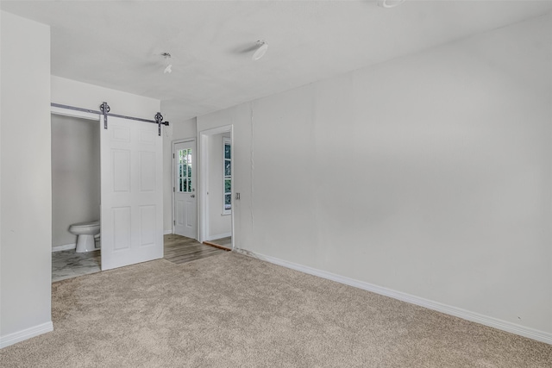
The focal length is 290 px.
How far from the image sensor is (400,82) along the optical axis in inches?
110

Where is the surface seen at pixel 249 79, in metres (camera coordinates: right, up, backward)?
(-0.31, 1.24, -3.41)

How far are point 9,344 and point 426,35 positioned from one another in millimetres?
3952

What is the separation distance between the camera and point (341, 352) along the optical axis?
6.40 ft

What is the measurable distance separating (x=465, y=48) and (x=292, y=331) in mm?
2730

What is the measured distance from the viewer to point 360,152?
122 inches

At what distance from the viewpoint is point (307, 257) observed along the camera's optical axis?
3613 millimetres

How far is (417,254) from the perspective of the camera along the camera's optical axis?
106 inches

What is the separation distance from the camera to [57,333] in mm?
2188

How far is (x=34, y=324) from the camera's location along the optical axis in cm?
214

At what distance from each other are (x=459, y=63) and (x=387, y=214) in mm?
1477

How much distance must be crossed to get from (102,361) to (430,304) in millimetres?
2644

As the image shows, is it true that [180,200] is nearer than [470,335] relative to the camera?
No

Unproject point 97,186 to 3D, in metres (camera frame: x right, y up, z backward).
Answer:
(-3.23, -0.05, -5.17)

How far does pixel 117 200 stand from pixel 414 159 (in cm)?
358

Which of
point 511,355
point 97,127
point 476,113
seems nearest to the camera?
point 511,355

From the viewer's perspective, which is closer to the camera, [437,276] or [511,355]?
[511,355]

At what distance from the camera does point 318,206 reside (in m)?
3.49

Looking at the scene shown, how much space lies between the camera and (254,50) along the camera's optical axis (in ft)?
8.68

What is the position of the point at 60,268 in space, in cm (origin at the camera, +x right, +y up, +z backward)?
(-283, -111, -376)

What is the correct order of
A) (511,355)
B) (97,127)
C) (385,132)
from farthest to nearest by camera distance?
(97,127)
(385,132)
(511,355)

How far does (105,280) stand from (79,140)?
2848 mm

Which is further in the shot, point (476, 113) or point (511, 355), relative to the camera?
point (476, 113)
